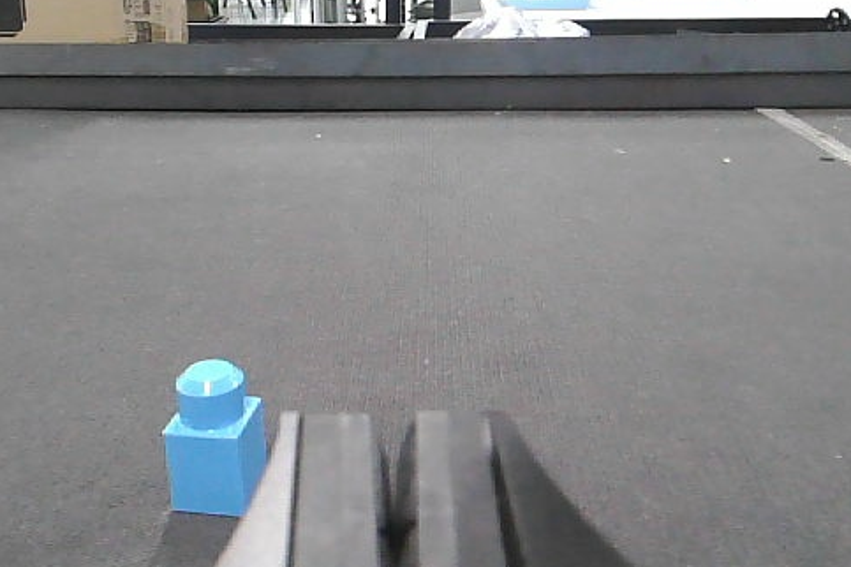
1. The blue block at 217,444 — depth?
It's roughly 14.0 in from the lens.
